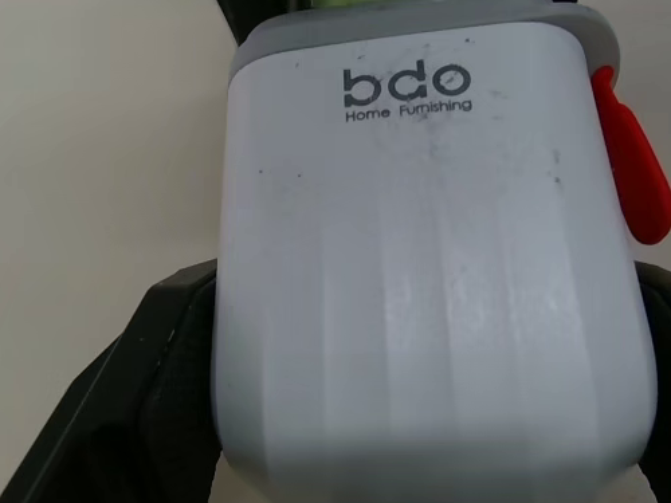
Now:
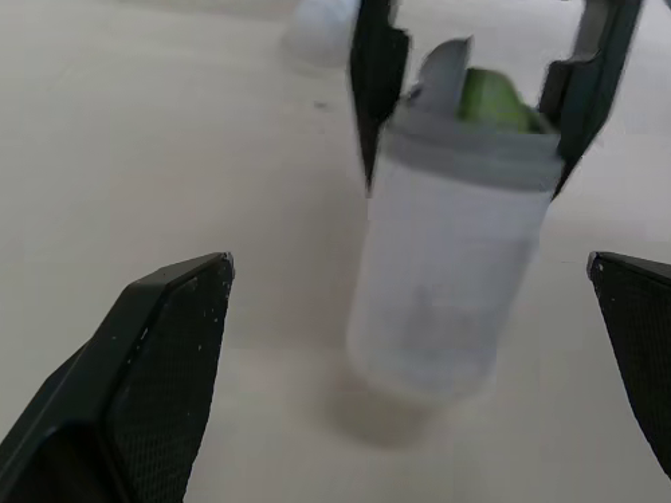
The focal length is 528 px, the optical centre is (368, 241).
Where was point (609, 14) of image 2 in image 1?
moved
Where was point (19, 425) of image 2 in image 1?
on the gripper
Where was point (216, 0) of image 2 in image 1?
out of view
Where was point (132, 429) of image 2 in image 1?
on the gripper
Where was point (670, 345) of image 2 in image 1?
on the gripper
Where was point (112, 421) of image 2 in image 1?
on the gripper
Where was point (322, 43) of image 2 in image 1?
out of view
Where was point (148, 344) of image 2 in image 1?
on the gripper
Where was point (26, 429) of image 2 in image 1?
on the gripper
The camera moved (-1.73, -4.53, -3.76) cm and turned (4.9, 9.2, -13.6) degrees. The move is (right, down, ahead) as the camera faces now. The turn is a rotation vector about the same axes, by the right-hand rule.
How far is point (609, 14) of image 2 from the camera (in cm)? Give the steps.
In image 1: it moved, so can't triangulate
Depth by eye ~ 14.2 cm
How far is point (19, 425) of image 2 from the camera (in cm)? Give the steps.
In image 1: it moves with the camera, so can't triangulate
Depth by eye ~ 5.7 cm
